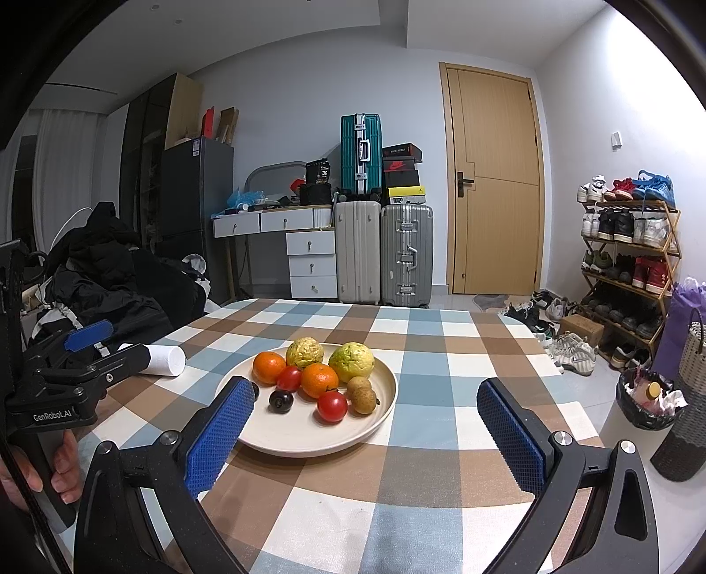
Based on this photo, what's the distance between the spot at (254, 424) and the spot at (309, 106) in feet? 8.4
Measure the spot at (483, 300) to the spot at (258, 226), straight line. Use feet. 6.1
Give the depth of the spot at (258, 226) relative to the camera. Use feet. 5.8
